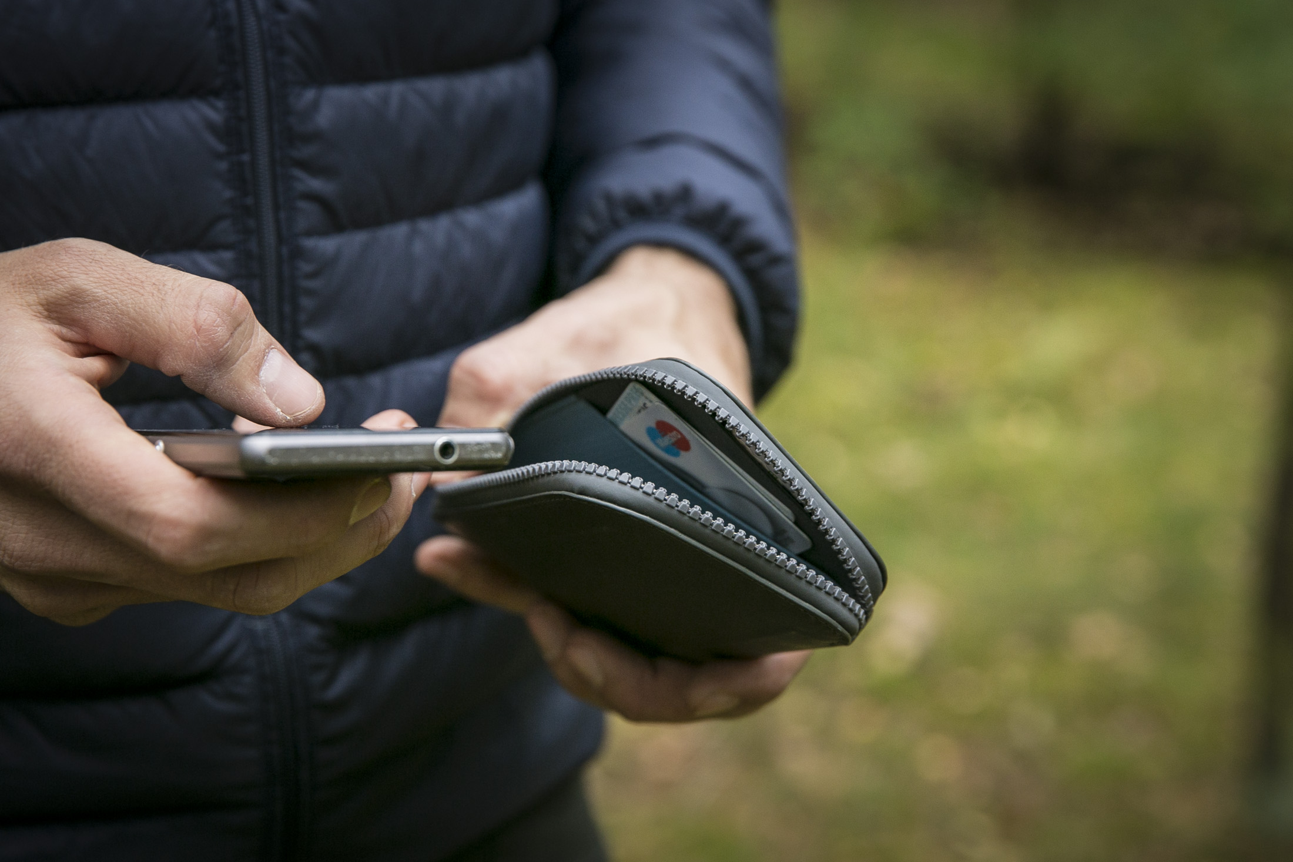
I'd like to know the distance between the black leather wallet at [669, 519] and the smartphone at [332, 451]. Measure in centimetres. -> Close to 12cm.
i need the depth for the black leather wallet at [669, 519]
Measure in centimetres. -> Estimated at 51cm.
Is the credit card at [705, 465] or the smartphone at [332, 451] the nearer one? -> The closer one is the smartphone.
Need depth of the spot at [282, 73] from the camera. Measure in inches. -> The depth is 23in.
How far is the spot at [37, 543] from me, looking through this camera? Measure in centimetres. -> The camera is 48cm from the spot at [37, 543].
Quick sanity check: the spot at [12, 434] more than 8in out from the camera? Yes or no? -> yes
